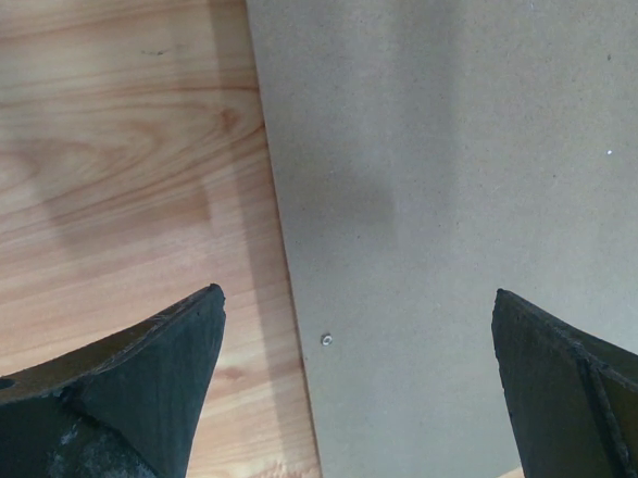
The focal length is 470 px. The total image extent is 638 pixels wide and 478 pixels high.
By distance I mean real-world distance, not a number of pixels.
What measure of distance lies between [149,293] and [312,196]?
74 mm

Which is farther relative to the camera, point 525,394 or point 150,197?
point 150,197

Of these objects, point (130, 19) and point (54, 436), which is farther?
point (130, 19)

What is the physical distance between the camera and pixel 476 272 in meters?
0.20

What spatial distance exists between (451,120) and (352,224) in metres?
0.05

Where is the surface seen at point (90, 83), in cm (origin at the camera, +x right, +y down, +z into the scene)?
(-6.6, -4.6, 14.3)

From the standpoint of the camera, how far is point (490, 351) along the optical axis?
0.738 feet

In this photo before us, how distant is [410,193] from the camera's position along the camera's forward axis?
0.17 m

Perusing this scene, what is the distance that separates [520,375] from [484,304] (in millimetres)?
95

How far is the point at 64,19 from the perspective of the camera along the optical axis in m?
0.13

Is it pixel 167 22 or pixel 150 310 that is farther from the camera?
pixel 150 310

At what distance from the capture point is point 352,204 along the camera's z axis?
0.549 feet

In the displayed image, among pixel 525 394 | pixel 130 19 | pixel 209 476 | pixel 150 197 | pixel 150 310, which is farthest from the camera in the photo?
pixel 209 476

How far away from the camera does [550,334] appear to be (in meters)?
0.10

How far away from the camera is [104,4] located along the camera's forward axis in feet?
0.44

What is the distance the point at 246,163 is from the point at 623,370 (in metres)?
0.13

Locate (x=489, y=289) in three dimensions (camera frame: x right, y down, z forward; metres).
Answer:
(0.077, 0.023, 0.206)

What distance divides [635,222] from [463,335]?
10.3 centimetres

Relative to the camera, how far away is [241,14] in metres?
0.14

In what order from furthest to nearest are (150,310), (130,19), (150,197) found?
1. (150,310)
2. (150,197)
3. (130,19)

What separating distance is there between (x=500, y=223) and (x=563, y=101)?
0.05 m

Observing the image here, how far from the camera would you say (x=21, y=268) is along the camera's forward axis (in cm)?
16.6

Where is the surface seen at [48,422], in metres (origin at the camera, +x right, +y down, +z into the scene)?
(-0.037, 0.025, 0.068)
